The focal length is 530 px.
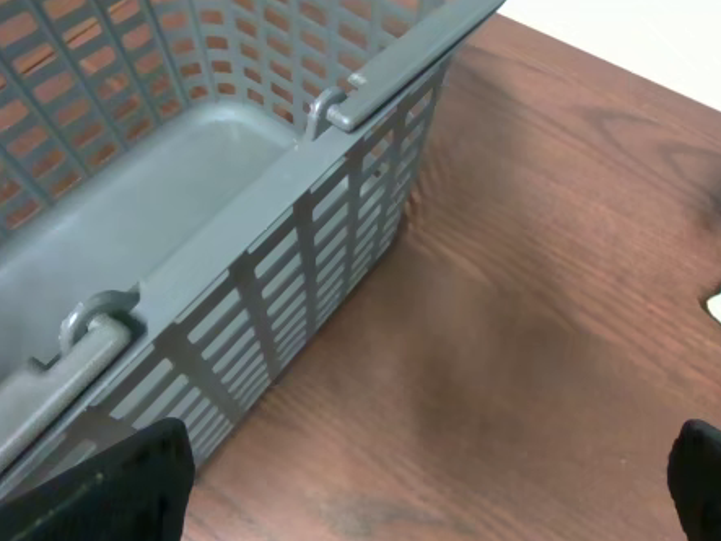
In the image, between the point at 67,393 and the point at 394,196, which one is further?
the point at 394,196

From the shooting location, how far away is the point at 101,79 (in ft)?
1.379

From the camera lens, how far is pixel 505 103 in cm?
56.3

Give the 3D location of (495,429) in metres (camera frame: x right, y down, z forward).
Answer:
(0.106, 0.124, 0.403)

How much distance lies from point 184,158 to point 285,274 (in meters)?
0.284

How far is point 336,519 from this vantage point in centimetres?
37.9

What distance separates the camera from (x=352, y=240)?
1.067ft

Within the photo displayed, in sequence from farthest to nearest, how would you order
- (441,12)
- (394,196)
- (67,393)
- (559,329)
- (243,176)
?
(243,176), (559,329), (394,196), (441,12), (67,393)

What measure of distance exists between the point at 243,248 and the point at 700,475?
135 mm

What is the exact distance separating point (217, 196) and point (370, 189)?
230mm

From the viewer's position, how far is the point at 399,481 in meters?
0.389

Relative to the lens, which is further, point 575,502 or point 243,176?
point 243,176

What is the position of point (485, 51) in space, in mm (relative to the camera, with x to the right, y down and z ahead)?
(148, -257, 603)

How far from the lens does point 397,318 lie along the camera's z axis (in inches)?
17.62

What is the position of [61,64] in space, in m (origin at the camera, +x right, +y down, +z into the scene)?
(-0.205, -0.143, 0.390)

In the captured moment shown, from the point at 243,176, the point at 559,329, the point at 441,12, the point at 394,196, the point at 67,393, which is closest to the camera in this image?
the point at 67,393

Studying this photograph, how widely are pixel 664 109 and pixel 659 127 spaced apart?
31 mm

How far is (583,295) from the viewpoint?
1.489 ft

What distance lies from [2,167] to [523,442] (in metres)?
0.428

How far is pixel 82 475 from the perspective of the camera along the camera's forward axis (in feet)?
0.250

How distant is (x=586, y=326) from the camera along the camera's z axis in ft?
1.445

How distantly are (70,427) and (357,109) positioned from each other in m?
0.139
